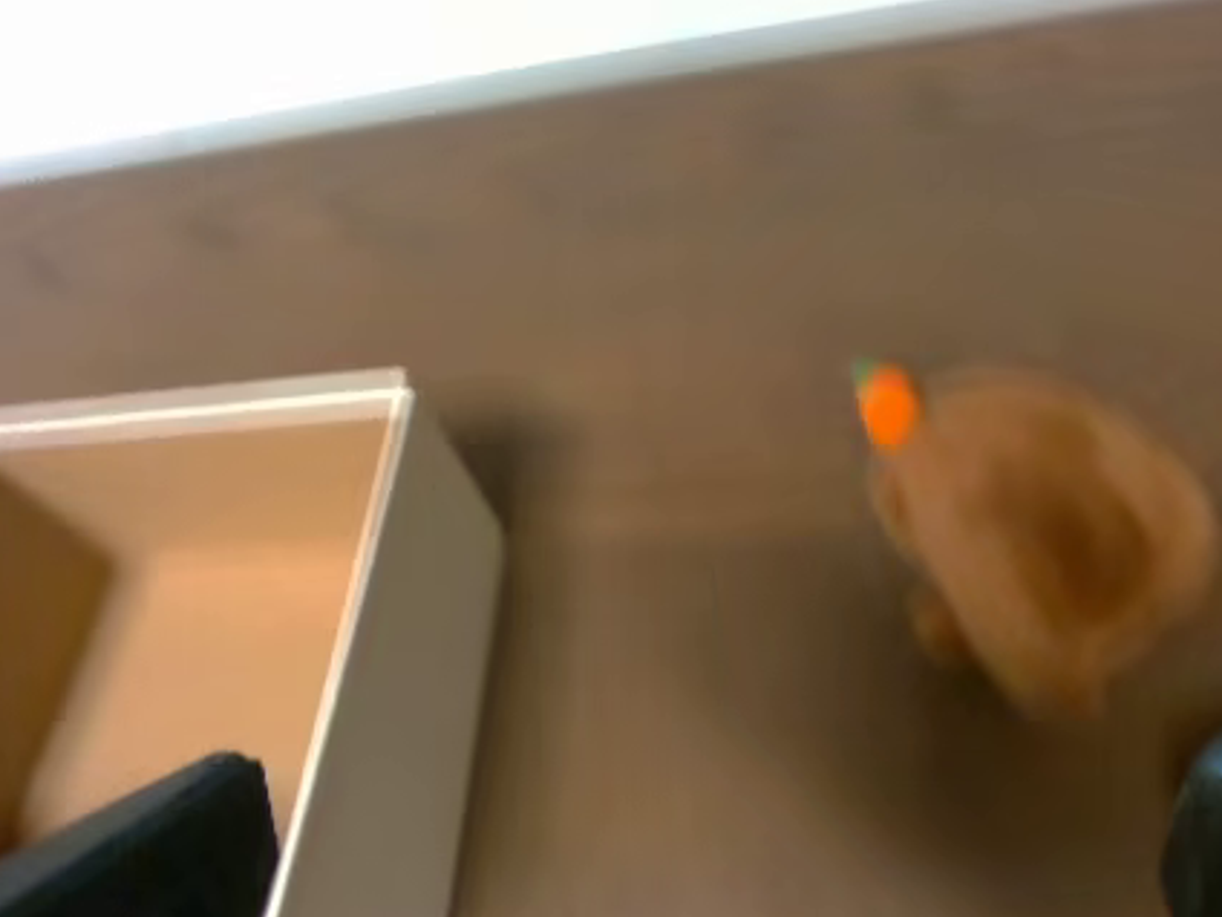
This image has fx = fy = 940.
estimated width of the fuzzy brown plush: 4 in
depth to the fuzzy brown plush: 11 in
